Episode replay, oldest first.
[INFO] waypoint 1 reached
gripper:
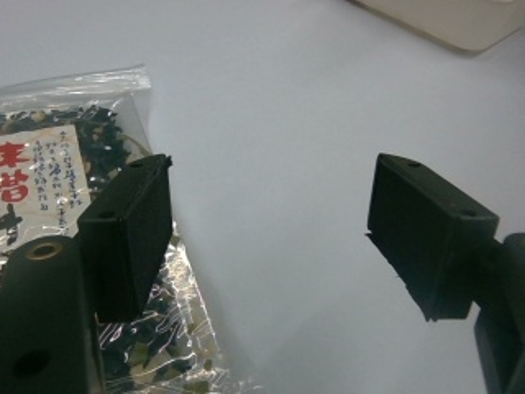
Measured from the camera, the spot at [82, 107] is 0.232 m away.
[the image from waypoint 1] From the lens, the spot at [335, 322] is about 0.170 m away.
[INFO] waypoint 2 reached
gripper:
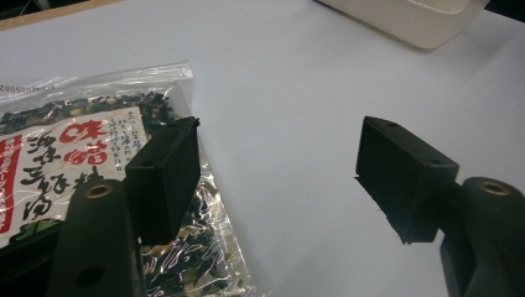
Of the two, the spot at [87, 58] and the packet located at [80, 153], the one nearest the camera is the packet located at [80, 153].
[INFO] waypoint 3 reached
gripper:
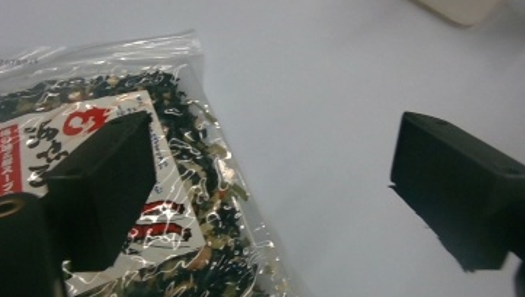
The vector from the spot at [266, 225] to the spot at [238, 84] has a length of 0.122 m.
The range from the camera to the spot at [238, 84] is 0.262 m.
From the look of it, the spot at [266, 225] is 0.199 m from the camera.
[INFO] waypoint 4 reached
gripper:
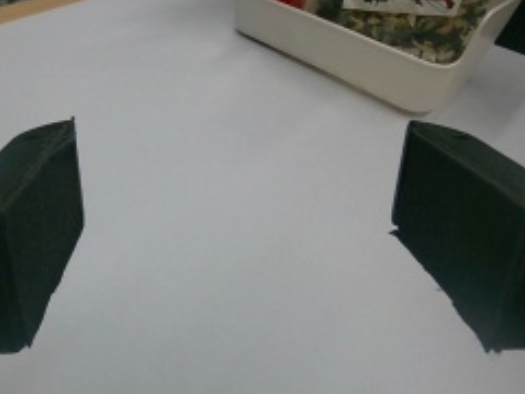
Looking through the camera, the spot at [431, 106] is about 0.411 m away.
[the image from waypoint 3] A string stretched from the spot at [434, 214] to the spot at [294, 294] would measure 0.104 m.
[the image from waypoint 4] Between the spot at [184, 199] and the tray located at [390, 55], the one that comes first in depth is the spot at [184, 199].
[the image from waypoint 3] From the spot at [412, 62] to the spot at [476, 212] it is 0.277 m.
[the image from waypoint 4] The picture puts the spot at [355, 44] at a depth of 0.401 m.
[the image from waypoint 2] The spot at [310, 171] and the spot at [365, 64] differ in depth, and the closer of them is the spot at [310, 171].
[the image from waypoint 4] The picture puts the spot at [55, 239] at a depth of 0.090 m.
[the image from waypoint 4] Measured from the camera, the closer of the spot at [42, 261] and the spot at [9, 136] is the spot at [42, 261].
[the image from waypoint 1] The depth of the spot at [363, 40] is 0.348 m.
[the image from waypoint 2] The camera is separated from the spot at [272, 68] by 0.301 m.
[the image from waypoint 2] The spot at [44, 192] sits 0.162 m from the camera.
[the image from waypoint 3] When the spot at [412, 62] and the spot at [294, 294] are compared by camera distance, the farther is the spot at [412, 62].
